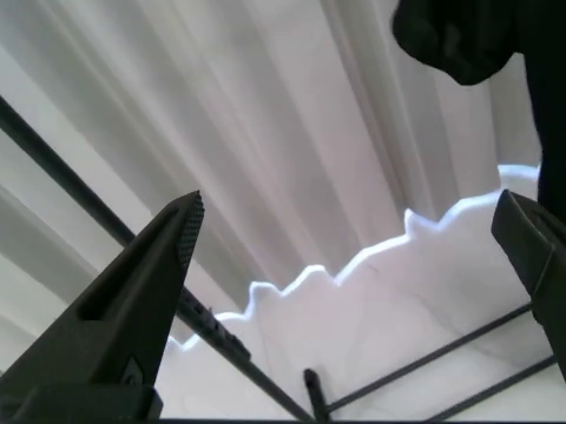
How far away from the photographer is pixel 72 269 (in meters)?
1.10

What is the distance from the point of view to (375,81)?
1011 millimetres

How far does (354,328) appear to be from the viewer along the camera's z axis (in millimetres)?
1105

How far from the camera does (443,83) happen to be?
1.03 meters

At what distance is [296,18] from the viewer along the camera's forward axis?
0.87 metres

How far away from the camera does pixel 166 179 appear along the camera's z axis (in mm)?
1055

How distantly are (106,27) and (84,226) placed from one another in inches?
19.60

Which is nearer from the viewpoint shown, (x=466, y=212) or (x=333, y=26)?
(x=333, y=26)

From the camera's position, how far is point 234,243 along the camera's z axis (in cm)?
123.8

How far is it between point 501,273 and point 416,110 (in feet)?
1.73

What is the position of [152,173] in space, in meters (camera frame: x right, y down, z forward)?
(-0.335, -0.098, 1.023)

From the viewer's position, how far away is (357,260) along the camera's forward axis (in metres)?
1.26

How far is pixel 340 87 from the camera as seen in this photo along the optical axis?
99.6 cm

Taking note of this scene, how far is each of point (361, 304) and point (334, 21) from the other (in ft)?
2.57

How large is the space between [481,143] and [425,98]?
0.943ft

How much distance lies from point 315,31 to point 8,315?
107.8cm

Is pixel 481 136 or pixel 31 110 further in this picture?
pixel 481 136

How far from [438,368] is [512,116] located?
84.4 cm

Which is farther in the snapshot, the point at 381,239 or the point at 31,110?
the point at 381,239

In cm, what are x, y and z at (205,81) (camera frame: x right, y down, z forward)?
(-18.0, -30.5, 91.8)

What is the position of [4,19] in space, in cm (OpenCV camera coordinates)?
(-50.8, -35.4, 74.7)
